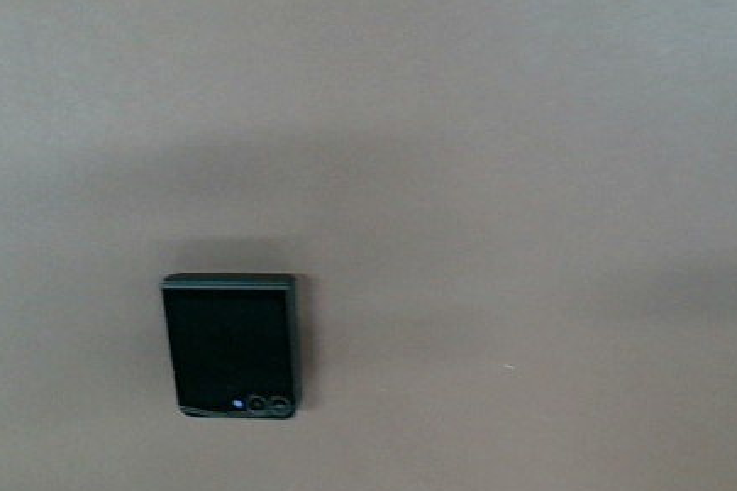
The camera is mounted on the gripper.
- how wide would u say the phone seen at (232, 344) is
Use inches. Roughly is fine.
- 3in
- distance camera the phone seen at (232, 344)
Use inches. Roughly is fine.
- 14in
